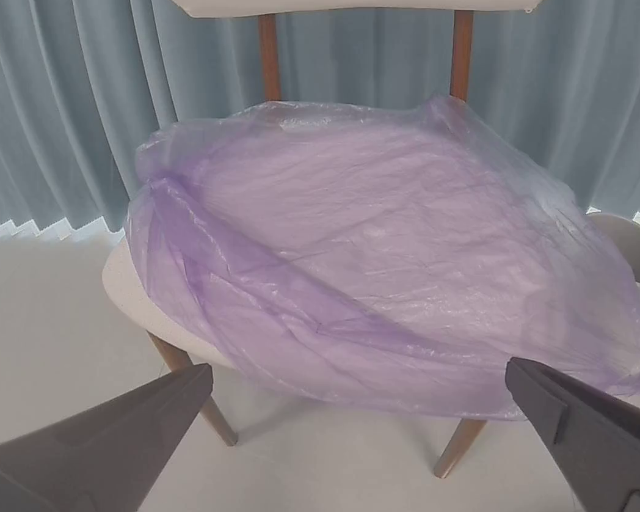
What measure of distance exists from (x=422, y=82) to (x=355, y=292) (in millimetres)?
525

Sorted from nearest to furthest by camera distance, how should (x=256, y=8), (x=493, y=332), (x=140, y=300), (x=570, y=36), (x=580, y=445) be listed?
(x=580, y=445) < (x=493, y=332) < (x=140, y=300) < (x=256, y=8) < (x=570, y=36)

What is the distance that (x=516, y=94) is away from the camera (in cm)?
59.2

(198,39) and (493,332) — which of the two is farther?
(198,39)

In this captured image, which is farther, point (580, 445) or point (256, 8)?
point (256, 8)

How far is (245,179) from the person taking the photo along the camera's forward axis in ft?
1.02

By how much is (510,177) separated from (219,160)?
30.9 cm

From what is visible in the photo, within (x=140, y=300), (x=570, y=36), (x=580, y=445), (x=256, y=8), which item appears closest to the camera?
(x=580, y=445)

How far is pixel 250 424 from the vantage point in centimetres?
56.2

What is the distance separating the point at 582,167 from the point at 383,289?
857 millimetres

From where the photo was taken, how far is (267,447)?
532 mm

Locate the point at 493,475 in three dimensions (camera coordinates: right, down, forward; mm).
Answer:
(277, 380, 434)

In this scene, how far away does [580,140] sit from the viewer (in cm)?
63.7

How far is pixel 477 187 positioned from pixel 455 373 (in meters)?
0.18

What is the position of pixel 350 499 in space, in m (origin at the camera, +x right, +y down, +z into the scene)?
(0.041, 0.399, 0.452)

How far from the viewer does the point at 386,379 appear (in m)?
0.18

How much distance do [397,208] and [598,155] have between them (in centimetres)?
78.9

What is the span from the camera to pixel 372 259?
22.9cm

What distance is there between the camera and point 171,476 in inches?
19.29

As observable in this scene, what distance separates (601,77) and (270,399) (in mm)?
1055

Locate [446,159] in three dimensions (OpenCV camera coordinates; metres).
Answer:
(0.140, -0.106, 0.321)

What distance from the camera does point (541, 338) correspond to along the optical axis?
0.18 m
